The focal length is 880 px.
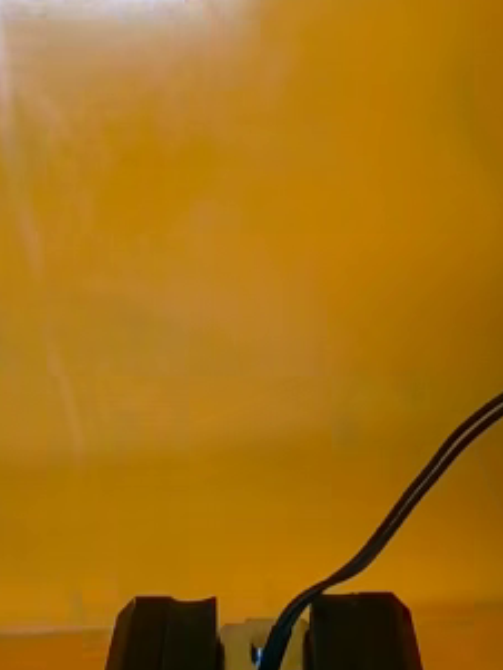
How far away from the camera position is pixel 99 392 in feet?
0.722

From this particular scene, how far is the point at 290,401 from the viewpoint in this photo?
0.216 metres

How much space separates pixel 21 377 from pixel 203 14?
9.9 cm

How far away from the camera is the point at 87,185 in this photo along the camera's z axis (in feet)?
0.650

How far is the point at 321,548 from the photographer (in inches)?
9.17

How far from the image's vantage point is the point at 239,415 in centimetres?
21.9

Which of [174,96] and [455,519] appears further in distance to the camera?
[455,519]

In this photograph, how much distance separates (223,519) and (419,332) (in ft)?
0.234

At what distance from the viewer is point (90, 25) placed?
183mm

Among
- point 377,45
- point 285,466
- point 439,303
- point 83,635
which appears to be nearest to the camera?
point 377,45

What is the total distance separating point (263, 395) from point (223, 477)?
0.026m

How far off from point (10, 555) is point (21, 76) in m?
0.127

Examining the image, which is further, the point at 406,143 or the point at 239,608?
the point at 239,608

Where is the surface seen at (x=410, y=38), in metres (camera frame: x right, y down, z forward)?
(0.034, -0.062, 0.178)

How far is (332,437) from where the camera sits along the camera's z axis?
21.9 cm

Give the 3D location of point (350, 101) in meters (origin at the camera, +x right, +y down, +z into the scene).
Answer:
(0.021, -0.051, 0.184)

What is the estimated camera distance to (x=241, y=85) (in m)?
0.185
